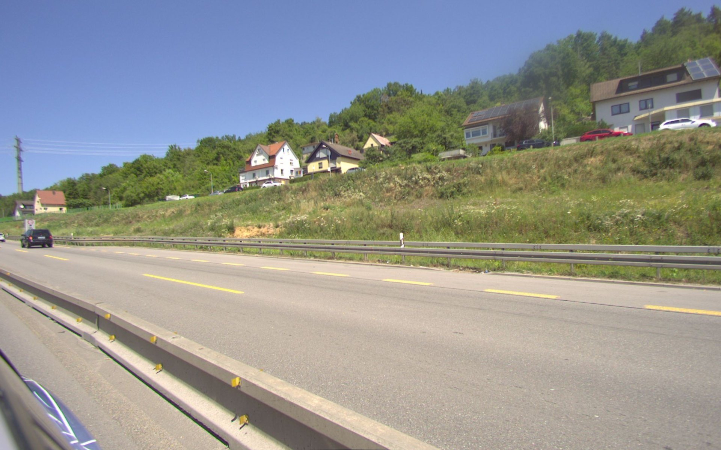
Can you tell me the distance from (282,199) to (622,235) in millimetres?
39560

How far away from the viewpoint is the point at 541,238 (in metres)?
15.4

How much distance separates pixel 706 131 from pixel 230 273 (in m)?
37.0

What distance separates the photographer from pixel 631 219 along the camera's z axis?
1410 centimetres

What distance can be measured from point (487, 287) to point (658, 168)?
27.1 metres

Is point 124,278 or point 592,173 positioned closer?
point 124,278

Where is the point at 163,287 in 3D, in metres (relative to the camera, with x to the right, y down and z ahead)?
(-5.12, 1.65, 10.04)

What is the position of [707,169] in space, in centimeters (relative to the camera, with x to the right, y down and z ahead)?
(2400, -359, 2552)

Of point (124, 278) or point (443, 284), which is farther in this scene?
point (124, 278)

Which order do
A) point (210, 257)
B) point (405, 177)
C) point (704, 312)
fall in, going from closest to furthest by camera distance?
point (704, 312) → point (210, 257) → point (405, 177)

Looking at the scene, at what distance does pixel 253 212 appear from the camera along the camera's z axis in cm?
4735

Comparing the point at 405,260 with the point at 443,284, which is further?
the point at 405,260

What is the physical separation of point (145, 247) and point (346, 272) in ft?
88.3

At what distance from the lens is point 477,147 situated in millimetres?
62028

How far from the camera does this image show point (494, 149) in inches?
2136

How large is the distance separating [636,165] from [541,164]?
7.21m

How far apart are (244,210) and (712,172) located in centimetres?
4552

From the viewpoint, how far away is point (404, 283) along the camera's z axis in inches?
395

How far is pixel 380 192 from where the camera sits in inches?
1601

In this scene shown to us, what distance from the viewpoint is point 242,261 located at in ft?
59.1

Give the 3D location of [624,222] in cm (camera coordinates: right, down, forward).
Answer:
(1018, -4, 1414)

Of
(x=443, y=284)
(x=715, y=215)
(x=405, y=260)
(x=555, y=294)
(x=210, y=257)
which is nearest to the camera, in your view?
(x=555, y=294)

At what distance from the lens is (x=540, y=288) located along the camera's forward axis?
9033 millimetres
